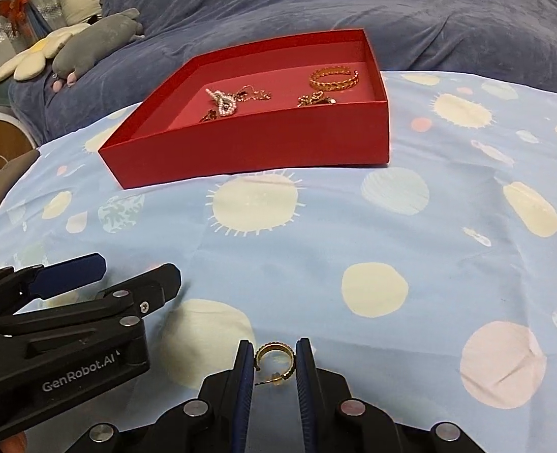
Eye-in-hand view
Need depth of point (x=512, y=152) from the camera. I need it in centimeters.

20.4cm

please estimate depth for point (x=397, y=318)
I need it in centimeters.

14.0cm

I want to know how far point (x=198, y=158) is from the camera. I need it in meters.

0.237m

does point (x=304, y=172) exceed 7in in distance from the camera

yes

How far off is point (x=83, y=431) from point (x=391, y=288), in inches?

7.5in

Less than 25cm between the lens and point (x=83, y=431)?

yes

